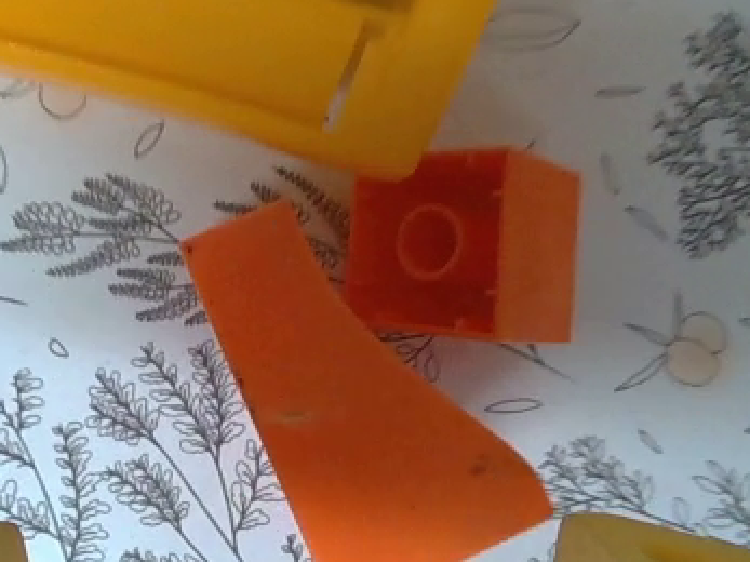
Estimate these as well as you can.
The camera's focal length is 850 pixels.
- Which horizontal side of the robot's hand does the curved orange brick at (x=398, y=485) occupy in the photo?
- Right.
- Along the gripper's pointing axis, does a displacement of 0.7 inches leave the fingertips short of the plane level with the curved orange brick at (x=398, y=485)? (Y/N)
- Y.
